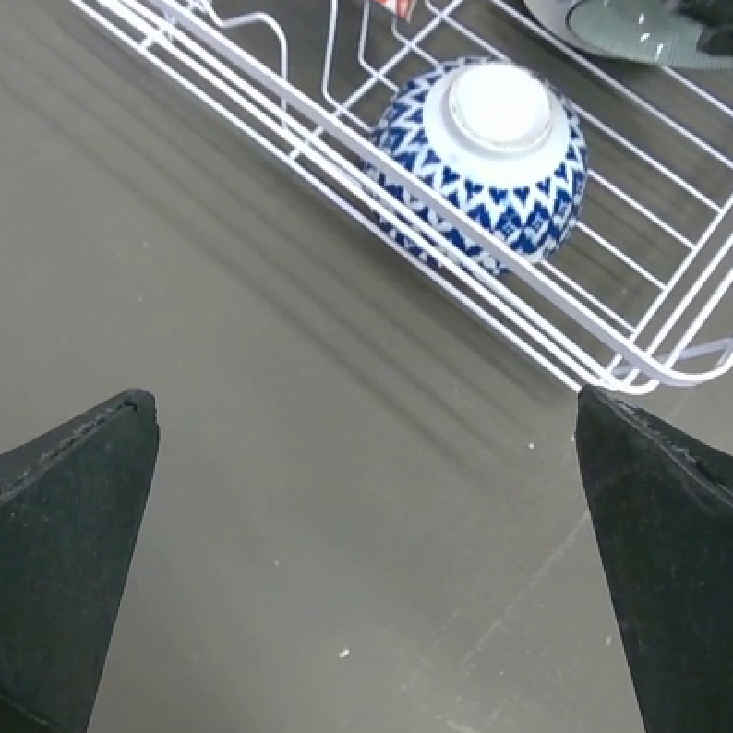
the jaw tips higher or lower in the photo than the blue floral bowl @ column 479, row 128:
lower
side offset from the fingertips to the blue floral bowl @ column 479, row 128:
2in right
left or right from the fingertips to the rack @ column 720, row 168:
right
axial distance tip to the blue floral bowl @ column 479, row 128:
7in
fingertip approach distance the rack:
10in
